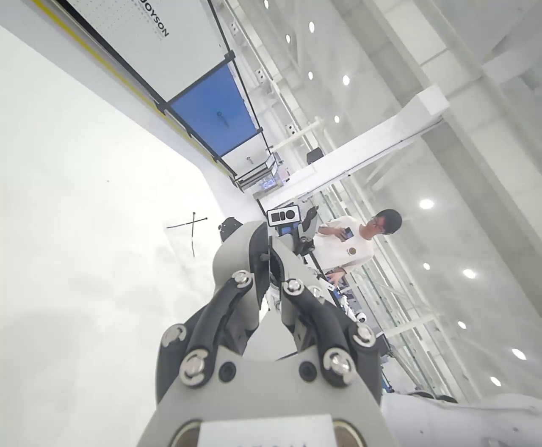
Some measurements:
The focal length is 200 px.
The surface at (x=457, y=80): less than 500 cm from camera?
Yep.
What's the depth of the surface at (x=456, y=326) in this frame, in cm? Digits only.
393.6
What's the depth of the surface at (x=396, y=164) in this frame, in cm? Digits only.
376.1
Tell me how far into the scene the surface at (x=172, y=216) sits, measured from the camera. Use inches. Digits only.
16.3
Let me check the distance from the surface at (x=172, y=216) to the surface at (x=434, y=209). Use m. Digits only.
4.425
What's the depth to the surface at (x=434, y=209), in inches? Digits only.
134.1
